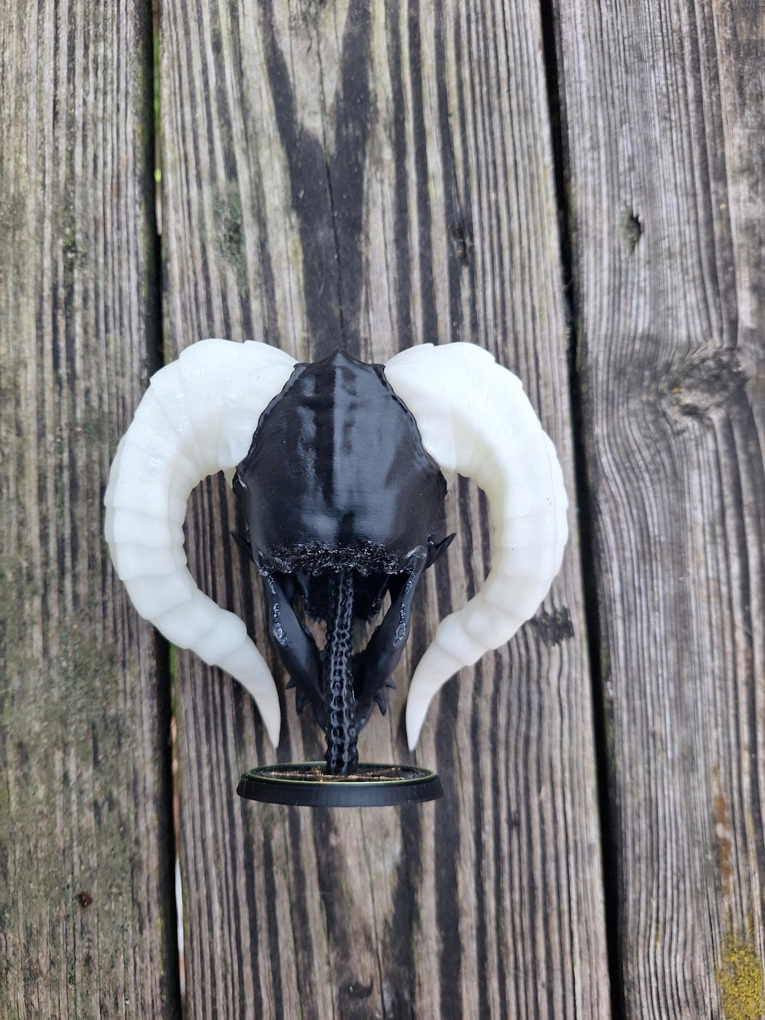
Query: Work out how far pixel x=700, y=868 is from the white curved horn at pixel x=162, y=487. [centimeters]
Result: Close to 23.3cm.
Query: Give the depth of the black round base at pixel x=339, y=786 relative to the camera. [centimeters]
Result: I'd say 30.9cm.
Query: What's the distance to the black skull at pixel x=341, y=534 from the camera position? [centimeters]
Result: About 32.3cm from the camera.
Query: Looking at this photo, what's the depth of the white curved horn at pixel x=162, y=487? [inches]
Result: Roughly 14.0in from the viewpoint.
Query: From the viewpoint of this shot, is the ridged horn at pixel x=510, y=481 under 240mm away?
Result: No
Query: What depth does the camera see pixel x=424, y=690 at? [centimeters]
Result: 39.7cm or so.
